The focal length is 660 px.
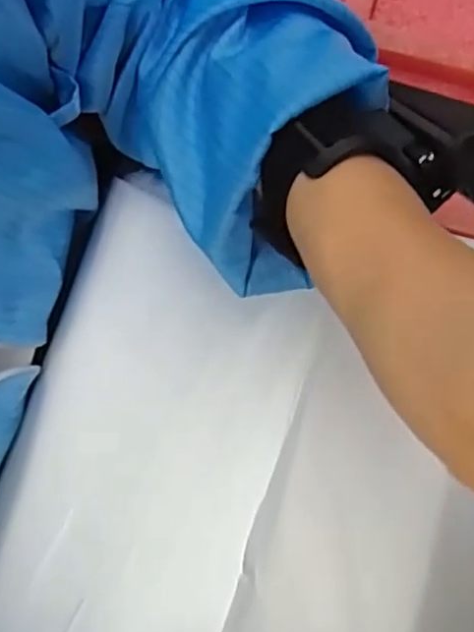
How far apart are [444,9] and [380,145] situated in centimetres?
18.2

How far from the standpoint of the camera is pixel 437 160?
238mm

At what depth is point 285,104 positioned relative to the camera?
0.228 m

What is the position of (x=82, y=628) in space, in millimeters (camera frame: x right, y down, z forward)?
(-67, 137, 341)

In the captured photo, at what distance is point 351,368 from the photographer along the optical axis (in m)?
0.313

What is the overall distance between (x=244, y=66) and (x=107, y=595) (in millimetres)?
246

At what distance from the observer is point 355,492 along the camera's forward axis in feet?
1.008

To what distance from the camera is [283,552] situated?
310 millimetres

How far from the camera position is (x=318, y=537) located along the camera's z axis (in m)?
0.308

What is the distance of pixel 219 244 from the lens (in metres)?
0.272

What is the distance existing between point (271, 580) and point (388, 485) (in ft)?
0.210

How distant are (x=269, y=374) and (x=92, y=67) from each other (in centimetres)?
16.0

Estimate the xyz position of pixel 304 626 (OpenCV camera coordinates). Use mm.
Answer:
(31, 129, 311)

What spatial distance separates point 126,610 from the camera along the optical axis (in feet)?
1.112

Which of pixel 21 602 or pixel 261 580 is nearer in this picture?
pixel 261 580

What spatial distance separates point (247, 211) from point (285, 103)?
5.0 cm

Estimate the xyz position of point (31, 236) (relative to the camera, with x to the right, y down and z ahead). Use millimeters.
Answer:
(-84, -36, 288)

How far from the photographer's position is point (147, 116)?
0.277 meters

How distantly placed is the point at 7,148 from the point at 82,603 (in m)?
0.212
